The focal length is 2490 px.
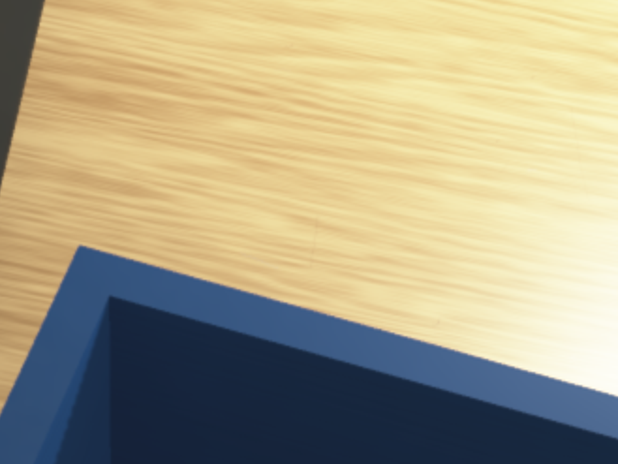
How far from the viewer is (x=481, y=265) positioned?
0.871m

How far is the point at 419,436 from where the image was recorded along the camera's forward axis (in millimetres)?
650

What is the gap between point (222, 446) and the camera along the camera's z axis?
681mm

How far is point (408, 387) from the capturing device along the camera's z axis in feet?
2.082

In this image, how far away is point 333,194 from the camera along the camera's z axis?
88.6cm

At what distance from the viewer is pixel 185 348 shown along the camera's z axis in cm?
65.1

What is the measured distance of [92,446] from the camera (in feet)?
2.214
